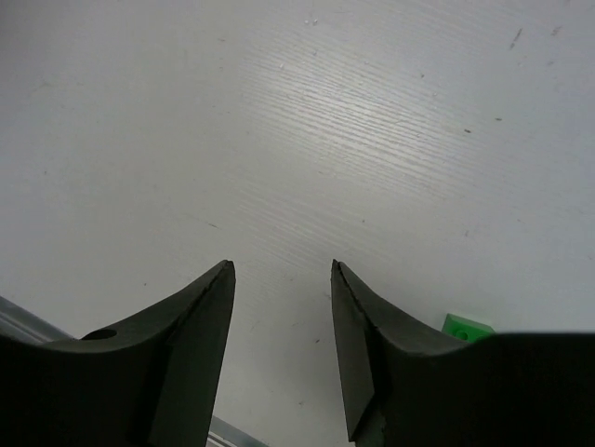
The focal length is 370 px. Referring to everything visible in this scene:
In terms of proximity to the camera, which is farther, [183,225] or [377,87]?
[183,225]

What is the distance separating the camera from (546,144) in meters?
0.251

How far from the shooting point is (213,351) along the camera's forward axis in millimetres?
115

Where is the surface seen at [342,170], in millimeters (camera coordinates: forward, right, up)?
(280, 34, 45)

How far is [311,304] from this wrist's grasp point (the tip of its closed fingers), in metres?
0.151

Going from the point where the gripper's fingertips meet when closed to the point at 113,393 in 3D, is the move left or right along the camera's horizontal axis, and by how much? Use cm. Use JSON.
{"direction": "left", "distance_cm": 2.2}

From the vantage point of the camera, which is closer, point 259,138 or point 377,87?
point 377,87

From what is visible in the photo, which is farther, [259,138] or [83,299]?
[83,299]

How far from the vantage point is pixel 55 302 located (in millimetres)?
343

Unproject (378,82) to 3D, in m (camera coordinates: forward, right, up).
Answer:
(0.270, 0.060, 0.109)

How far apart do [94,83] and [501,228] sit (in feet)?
1.163

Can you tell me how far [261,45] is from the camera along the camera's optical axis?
0.935 ft

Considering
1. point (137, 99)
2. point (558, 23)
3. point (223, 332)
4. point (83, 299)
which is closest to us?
point (223, 332)

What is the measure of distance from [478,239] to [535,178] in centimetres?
5.7

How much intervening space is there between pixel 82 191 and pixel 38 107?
0.289ft

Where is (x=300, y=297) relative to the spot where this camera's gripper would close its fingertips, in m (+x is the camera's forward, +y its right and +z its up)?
(0.145, 0.009, -0.039)

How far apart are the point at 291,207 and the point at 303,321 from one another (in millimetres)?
93

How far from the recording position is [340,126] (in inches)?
10.93

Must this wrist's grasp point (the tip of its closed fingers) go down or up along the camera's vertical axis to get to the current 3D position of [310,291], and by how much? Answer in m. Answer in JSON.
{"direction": "down", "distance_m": 0.034}

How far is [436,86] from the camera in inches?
10.32

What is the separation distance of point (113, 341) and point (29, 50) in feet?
1.246

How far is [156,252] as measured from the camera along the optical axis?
31.7cm

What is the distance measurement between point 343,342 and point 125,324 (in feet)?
0.212

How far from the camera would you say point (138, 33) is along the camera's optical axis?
1.000ft

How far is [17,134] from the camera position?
0.337 metres

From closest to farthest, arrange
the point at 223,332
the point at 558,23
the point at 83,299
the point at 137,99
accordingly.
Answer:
the point at 223,332 < the point at 558,23 < the point at 137,99 < the point at 83,299

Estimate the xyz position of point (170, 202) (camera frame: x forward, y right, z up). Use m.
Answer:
(0.311, -0.109, 0.023)
